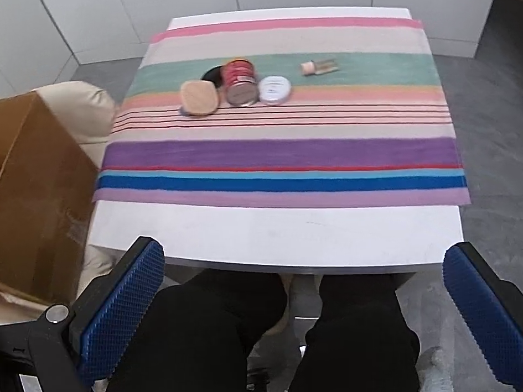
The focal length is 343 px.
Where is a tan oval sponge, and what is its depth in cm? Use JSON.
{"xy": [199, 97], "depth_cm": 54.4}
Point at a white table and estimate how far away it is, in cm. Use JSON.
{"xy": [273, 232], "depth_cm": 43.8}
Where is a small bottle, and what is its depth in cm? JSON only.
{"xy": [319, 66], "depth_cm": 59.6}
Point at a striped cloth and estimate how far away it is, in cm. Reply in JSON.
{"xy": [283, 160], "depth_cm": 49.6}
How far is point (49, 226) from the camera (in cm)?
39.5
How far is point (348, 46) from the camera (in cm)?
62.6
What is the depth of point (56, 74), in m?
1.257
